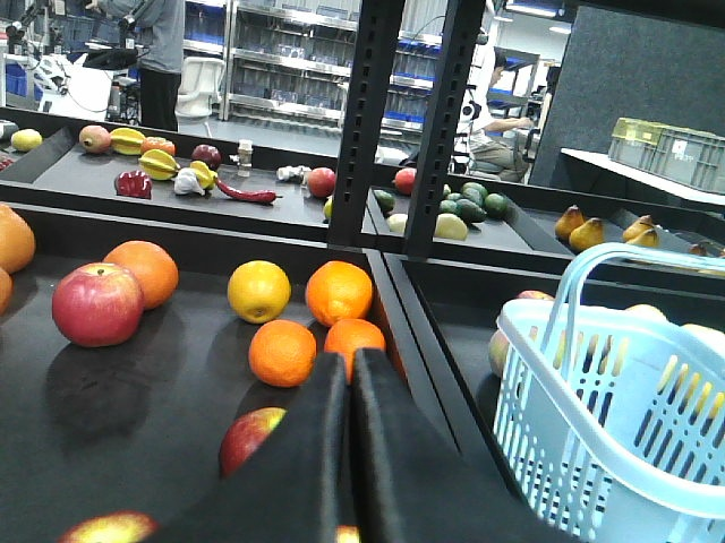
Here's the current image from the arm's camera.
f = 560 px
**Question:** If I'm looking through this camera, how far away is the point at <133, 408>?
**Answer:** Looking through the camera, the point at <133, 408> is about 54.6 cm away.

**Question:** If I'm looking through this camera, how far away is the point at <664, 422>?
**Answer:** Looking through the camera, the point at <664, 422> is about 56.1 cm away.

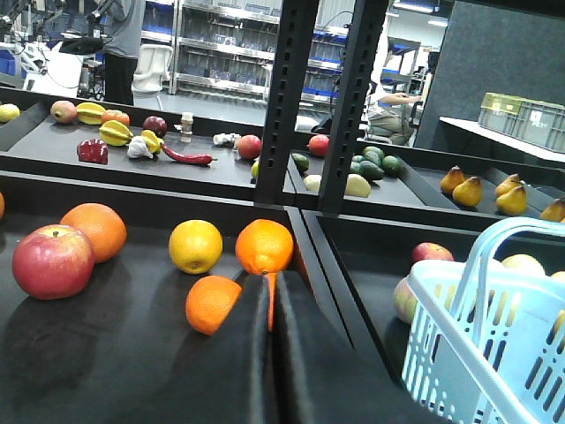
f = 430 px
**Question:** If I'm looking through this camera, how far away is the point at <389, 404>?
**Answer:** Looking through the camera, the point at <389, 404> is about 6.4 cm away.

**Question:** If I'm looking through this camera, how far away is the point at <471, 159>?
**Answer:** Looking through the camera, the point at <471, 159> is about 167.2 cm away.

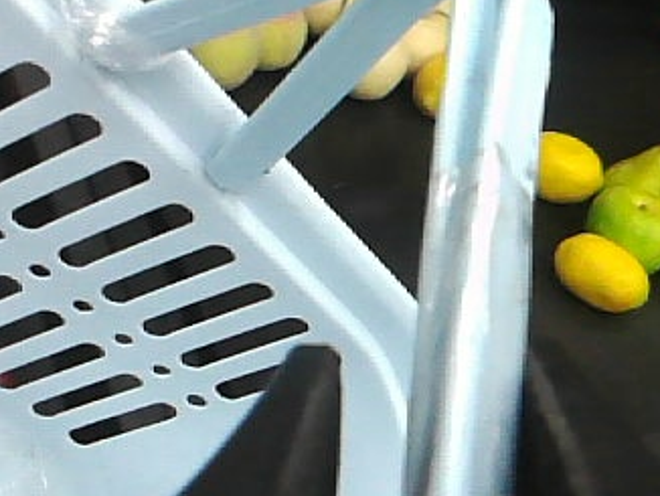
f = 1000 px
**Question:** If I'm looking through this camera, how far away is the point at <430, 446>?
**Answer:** Looking through the camera, the point at <430, 446> is about 10.5 cm away.

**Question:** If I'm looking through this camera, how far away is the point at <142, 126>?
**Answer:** Looking through the camera, the point at <142, 126> is about 24.0 cm away.

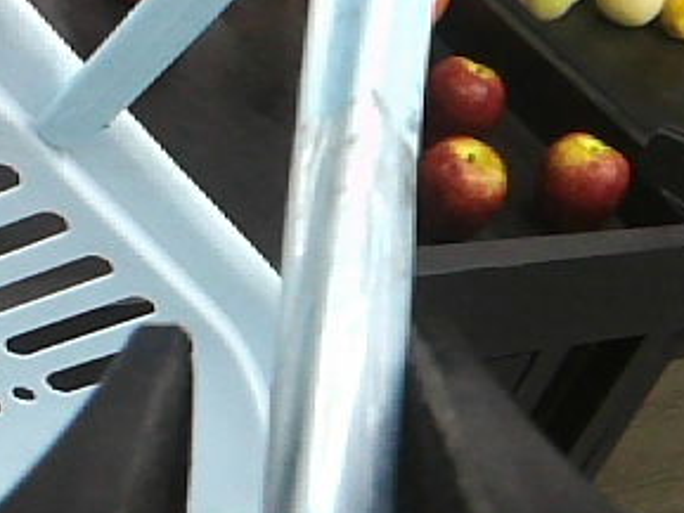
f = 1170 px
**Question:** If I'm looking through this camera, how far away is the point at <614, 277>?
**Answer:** Looking through the camera, the point at <614, 277> is about 91.6 cm away.

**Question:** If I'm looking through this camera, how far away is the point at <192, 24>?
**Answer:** Looking through the camera, the point at <192, 24> is about 21.0 cm away.

